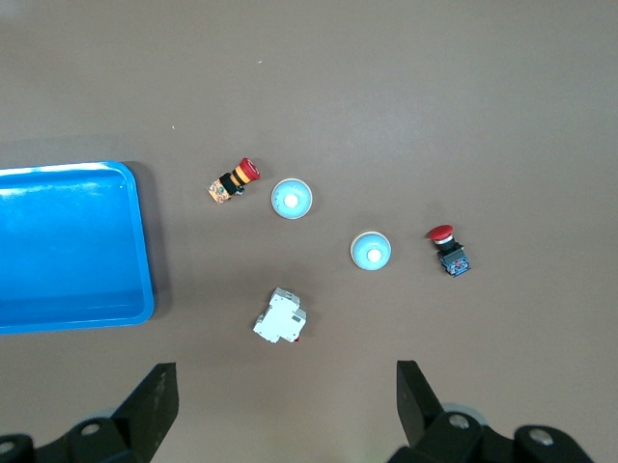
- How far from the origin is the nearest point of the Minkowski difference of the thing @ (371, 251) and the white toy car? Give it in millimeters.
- 107 mm.
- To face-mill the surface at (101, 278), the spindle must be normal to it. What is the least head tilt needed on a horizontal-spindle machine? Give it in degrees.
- 89°.
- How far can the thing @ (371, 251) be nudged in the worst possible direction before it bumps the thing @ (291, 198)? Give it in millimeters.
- 88 mm.
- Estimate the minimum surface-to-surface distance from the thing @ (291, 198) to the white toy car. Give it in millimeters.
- 115 mm.
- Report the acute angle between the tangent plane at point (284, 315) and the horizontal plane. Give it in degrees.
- 2°.
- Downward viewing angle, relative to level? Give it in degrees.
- 80°.
